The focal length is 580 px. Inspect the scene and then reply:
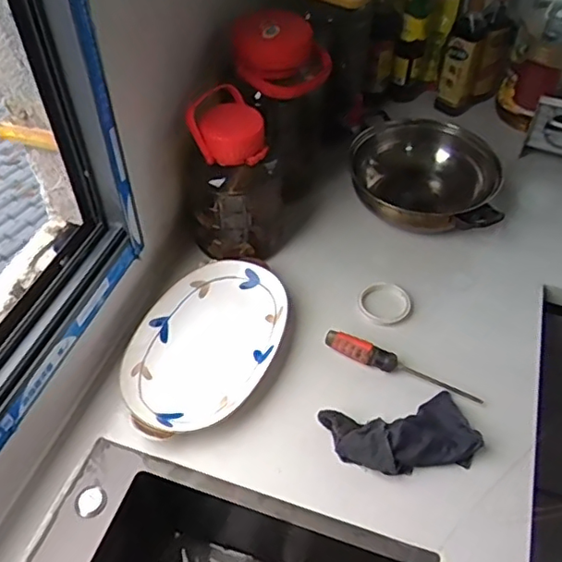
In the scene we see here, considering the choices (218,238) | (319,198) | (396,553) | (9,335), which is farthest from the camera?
(319,198)

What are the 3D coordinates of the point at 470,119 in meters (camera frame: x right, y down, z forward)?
(0.415, -0.352, 1.258)

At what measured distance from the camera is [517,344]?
1.177 metres

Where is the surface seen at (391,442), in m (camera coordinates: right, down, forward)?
(0.137, 0.200, 0.713)

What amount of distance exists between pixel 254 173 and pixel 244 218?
6.9 cm

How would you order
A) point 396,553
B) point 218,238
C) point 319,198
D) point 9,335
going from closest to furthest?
point 396,553, point 9,335, point 218,238, point 319,198

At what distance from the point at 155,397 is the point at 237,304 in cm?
19.3

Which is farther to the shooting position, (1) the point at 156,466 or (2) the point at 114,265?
(2) the point at 114,265

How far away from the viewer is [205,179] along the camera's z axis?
84.6cm

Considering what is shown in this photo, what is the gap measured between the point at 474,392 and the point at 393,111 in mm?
716

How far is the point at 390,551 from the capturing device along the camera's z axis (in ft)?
2.201

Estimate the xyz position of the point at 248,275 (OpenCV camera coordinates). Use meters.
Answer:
(-0.052, -0.008, 0.905)

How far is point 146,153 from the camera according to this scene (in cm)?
169.0

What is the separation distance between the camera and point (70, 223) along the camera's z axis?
893 millimetres

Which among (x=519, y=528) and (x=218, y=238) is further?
(x=218, y=238)

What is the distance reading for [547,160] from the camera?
114.8cm

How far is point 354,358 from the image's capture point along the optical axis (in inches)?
32.37

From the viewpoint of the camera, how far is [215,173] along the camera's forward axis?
0.840 meters

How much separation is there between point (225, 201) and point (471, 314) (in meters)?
0.585

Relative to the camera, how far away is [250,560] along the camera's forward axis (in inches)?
32.06

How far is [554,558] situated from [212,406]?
1240 mm

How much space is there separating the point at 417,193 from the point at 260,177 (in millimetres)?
346
